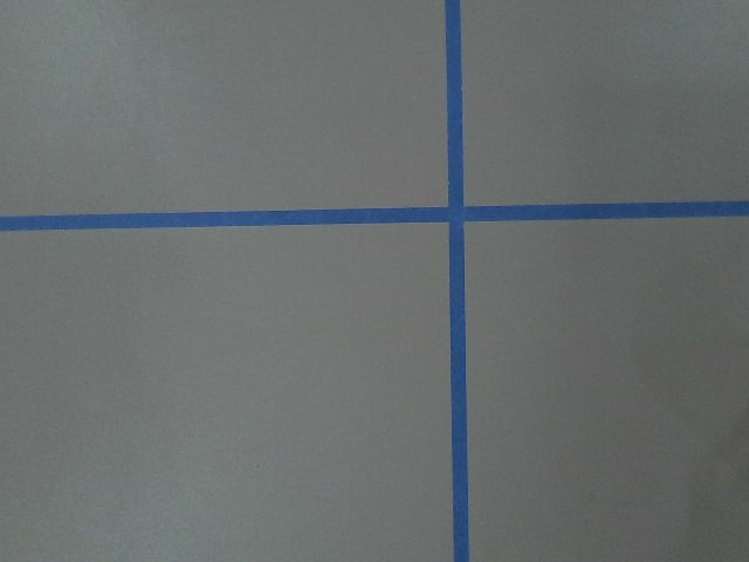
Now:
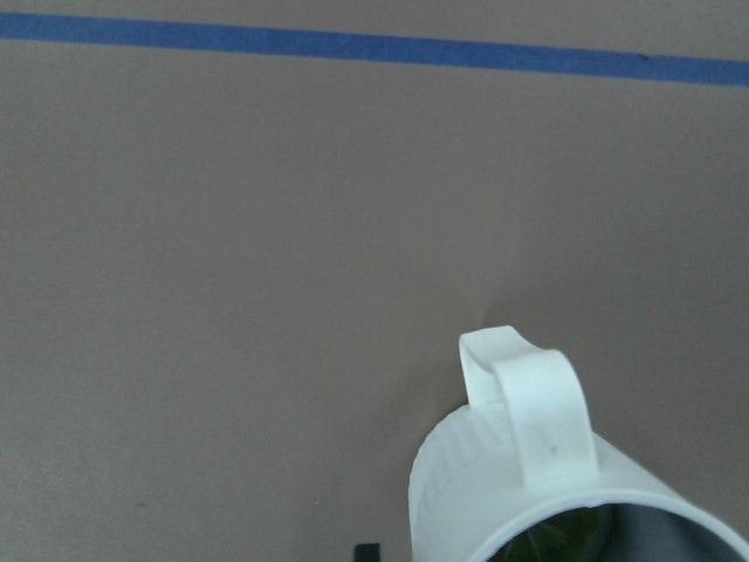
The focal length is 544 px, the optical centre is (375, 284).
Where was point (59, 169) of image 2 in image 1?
[525, 295]
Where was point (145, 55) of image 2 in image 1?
[573, 225]
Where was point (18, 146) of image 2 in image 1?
[500, 284]
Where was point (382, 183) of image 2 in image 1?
[723, 289]
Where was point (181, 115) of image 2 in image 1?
[597, 258]
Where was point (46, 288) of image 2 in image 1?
[522, 366]
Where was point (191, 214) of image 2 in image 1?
[608, 316]
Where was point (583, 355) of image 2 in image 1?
out of view
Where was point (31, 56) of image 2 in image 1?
[504, 230]
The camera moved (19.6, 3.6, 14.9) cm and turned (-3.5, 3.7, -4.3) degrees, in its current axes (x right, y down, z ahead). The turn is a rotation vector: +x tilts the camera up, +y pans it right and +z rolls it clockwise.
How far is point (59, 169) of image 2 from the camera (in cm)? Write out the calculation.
Same point in image 1: (525, 295)
Lens distortion: small
With the camera's turn undone = (525, 295) rotated by (3.5, -3.7, 4.3) degrees = (488, 272)
Shift in x = 488 - 59 = 429 px
Pixels from centre = 488 - 375 = 113 px
Depth = (focal length * move right - pixels from centre * move ahead) / shift = (544 * 19.6 - 113 * 14.9) / 429 = (10662.4 - 1683.7) / 429 = 8978.7 / 429 = 20.9 cm
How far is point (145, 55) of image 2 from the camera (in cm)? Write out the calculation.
Same point in image 1: (573, 225)
Lens distortion: small
With the camera's turn undone = (573, 225) rotated by (3.5, -3.7, 4.3) degrees = (540, 206)
Shift in x = 540 - 145 = 395 px
Pixels from centre = 540 - 375 = 165 px
Depth = (focal length * move right - pixels from centre * move ahead) / shift = (544 * 19.6 - 165 * 14.9) / 395 = (10662.4 - 2458.5) / 395 = 8203.9 / 395 = 20.8 cm
